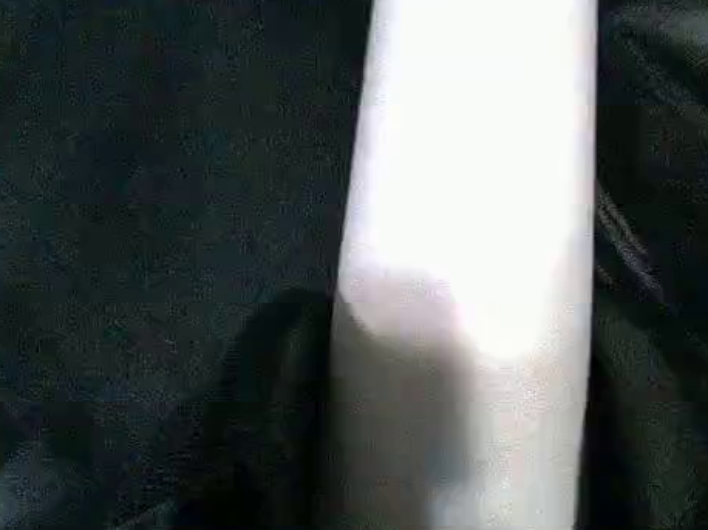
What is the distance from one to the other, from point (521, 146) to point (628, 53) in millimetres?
80

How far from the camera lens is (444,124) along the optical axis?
0.091 metres

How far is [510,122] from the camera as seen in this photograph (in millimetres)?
90

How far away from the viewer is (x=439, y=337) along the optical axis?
8.6 cm

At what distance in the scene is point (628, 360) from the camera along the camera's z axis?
0.264ft

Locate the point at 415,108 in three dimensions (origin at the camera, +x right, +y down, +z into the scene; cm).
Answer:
(0.9, -2.4, 9.3)

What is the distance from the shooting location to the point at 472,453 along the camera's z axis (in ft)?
0.267

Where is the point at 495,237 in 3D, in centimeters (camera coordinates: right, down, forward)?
(2.0, -0.4, 8.7)

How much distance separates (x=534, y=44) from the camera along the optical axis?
9.2cm

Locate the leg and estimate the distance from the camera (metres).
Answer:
(478,192), 0.089 metres

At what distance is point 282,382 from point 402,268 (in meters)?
0.023

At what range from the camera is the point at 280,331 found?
3.55 inches

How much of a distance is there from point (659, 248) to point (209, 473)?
0.114 metres

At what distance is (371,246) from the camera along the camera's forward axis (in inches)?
3.61

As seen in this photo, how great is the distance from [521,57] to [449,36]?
0.038ft
